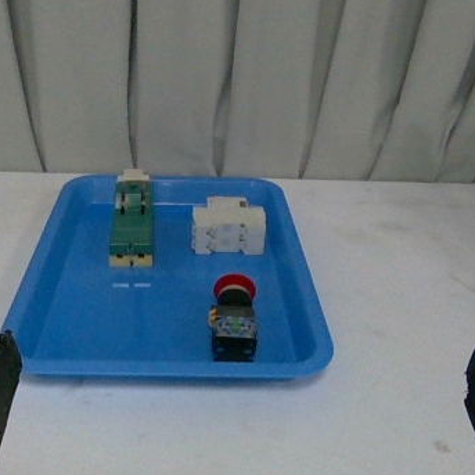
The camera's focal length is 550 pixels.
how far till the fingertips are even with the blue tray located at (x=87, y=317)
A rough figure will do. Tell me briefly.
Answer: Around 32 cm forward.
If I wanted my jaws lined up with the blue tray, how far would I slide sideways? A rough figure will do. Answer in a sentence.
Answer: That's 10 cm left.
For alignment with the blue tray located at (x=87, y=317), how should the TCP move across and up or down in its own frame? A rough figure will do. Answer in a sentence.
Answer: It's 10 cm left and 26 cm down in the gripper's frame.
